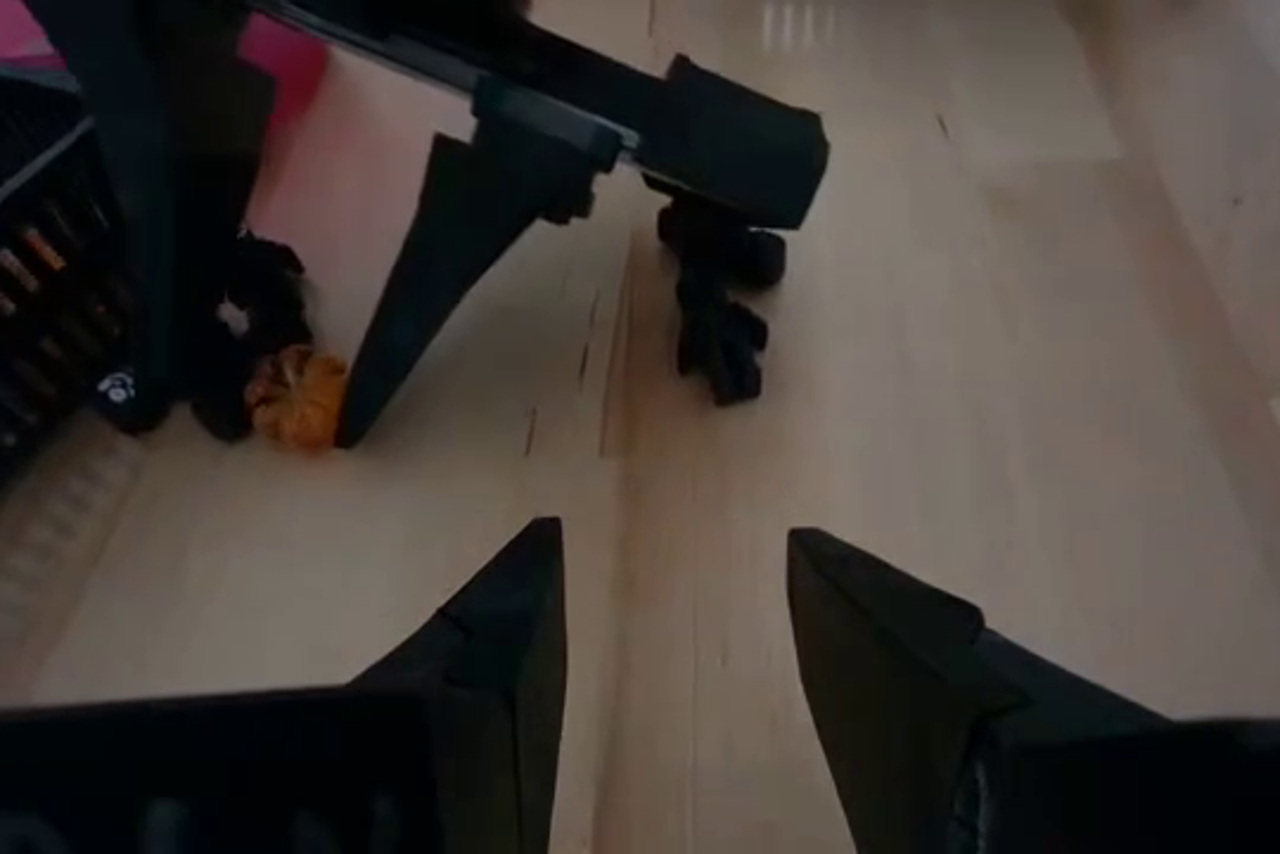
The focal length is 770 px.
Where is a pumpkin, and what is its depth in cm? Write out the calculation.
Position in the image: (295, 392)
Edge pixels: (283, 445), (304, 345)
Size in the image = sqrt((304 - 283)^2 + (445 - 345)^2) = 102 px
Physical size ≈ 2.5 cm
Depth = focal length * physical size / size in the image = 770 * 2.5 / 102 = 18.9 cm
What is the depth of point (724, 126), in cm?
13.6
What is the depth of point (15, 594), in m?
0.162
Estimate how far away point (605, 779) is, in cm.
13.2
